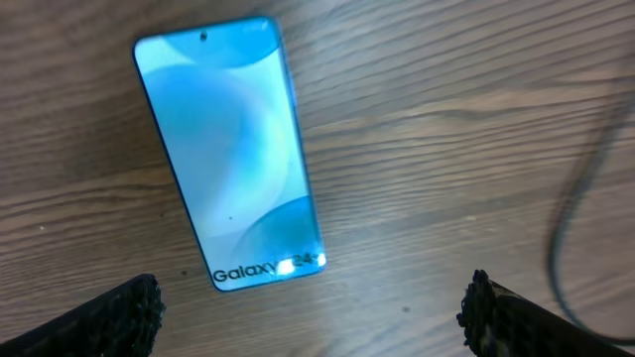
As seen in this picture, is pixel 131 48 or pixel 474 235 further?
pixel 474 235

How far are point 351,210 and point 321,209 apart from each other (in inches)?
0.77

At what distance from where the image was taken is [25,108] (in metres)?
0.17

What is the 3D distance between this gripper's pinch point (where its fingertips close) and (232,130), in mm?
110

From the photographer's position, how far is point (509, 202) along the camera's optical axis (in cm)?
22.2

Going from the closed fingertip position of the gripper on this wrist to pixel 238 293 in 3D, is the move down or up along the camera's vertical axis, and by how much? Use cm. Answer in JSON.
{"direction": "down", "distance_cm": 4.6}

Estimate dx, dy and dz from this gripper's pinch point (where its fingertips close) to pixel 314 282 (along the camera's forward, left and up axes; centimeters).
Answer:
(13.2, 0.2, -3.9)

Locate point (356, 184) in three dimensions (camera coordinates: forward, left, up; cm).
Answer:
(20.5, -2.4, -0.4)

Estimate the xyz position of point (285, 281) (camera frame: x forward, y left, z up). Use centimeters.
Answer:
(22.5, 2.3, -7.1)

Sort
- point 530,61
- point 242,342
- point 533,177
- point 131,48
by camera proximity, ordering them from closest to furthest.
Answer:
point 131,48, point 530,61, point 533,177, point 242,342

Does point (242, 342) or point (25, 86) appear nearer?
point (25, 86)

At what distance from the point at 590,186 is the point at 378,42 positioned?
18.5 cm

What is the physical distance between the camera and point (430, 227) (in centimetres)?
22.2

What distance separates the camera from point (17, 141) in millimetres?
174

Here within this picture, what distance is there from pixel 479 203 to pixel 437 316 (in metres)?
0.10

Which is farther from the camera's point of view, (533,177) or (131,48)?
(533,177)

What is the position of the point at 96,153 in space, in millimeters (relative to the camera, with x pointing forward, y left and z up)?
(181, 125, 15)

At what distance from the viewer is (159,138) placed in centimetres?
18.1

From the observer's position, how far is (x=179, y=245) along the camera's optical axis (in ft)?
0.68

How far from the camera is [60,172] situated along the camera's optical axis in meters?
0.18

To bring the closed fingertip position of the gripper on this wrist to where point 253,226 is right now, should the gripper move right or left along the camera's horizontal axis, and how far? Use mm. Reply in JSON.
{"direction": "left", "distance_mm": 39}

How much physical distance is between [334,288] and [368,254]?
3.5 centimetres

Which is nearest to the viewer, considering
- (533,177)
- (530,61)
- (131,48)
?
(131,48)

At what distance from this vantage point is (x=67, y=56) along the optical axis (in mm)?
163

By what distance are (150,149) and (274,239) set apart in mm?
89

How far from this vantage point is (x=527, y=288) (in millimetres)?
252

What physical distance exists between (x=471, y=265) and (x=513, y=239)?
0.115 ft
